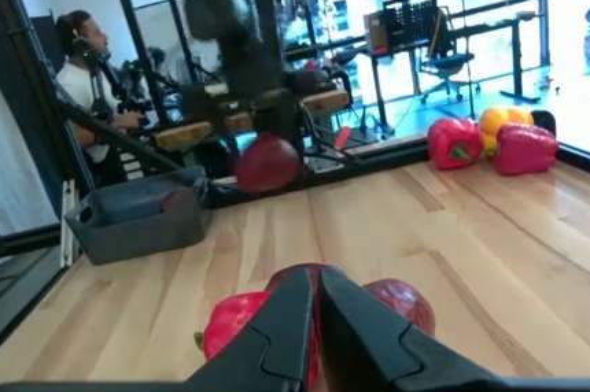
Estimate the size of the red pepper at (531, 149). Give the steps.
True span ≈ 7.6 cm
Opposite edges: (498, 149), (557, 149)
Span in pixels = 557 − 498 = 59 px
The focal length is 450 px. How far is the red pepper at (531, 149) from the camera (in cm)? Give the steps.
Distance from the camera = focal length × true span / span in pixels = 450 × 7.6 / 59 = 58.0 cm
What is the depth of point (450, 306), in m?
0.383
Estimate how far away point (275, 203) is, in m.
0.732
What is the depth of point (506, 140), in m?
0.604
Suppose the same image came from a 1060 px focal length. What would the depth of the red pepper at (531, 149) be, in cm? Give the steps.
Distance from the camera = focal length × true span / span in pixels = 1060 × 7.6 / 59 = 136.5 cm
